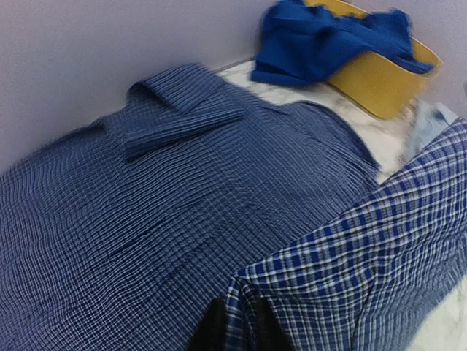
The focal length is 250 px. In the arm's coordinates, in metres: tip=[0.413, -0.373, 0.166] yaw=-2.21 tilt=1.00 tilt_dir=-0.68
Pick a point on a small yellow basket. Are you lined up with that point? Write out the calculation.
Small yellow basket: pixel (378, 84)
Going straight down, the gripper lands at: (231, 315)
Error right in the picture ≈ 0.237 m
Error up in the picture ≈ 0.307 m
Picture right, in the arm's axes = (cos(yaw), sin(yaw)) = (cos(-2.21), sin(-2.21)) = (-0.597, -0.803)
Picture up, in the arm's axes = (-sin(yaw), cos(yaw)) = (0.803, -0.597)
Move = error right × picture right + error up × picture up = 0.237 × (-0.597, -0.803) + 0.307 × (0.803, -0.597) = (0.105, -0.374) m
New position = tip + move = (0.413, -0.373) + (0.105, -0.374) = (0.518, -0.747) m
Length of the move = √(0.105² + (-0.374)²) = 0.388 m
Lined up (within 0.02 m)? 0.388 ≥ 0.02, so no
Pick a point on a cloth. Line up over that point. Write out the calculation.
Cloth: pixel (309, 43)
Going straight down, the gripper lands at: (231, 315)
Error right in the picture ≈ 0.117 m
Error up in the picture ≈ 0.355 m
Picture right, in the arm's axes = (cos(yaw), sin(yaw)) = (cos(-2.21), sin(-2.21)) = (-0.597, -0.803)
Picture up, in the arm's axes = (-sin(yaw), cos(yaw)) = (0.803, -0.597)
Move = error right × picture right + error up × picture up = 0.117 × (-0.597, -0.803) + 0.355 × (0.803, -0.597) = (0.215, -0.306) m
New position = tip + move = (0.413, -0.373) + (0.215, -0.306) = (0.628, -0.679) m
Length of the move = √(0.215² + (-0.306)²) = 0.374 m
Lined up before moving (within 0.02 m)? 0.374 ≥ 0.02, so no
